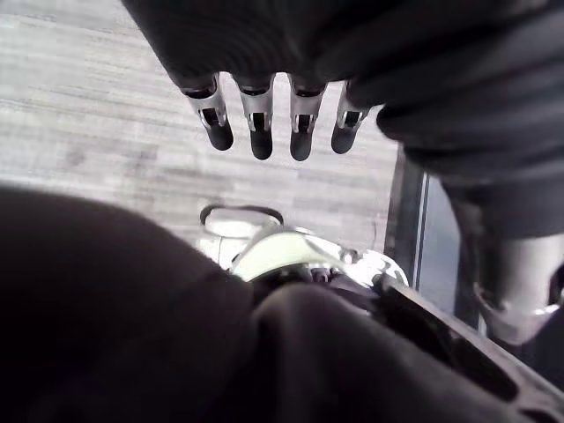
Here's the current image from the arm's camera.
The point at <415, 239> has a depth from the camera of 558 millimeters.
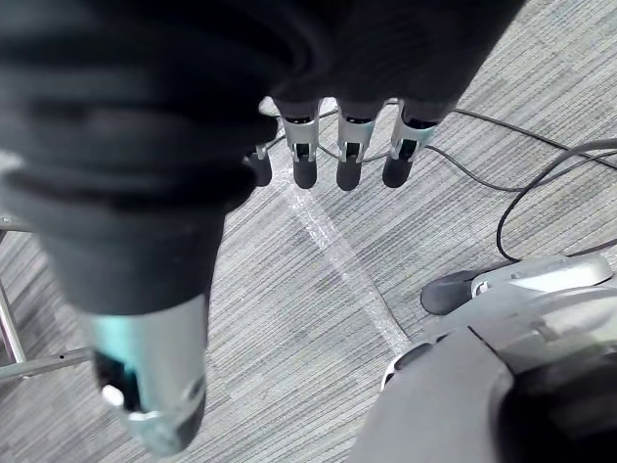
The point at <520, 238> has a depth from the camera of 522 millimeters.
